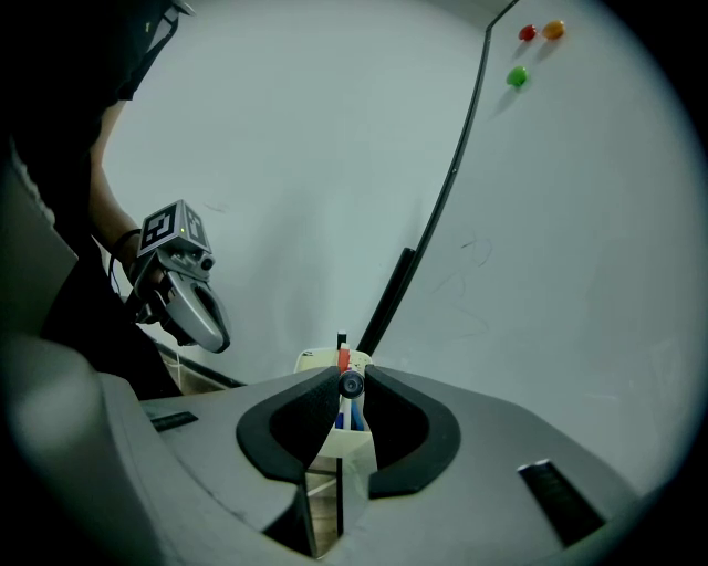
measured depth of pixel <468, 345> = 9.1 cm
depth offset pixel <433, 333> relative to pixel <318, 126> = -35.0 cm
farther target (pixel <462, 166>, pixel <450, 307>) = Pixel <462, 166>
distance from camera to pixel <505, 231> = 8.8 cm
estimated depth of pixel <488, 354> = 7.5 cm
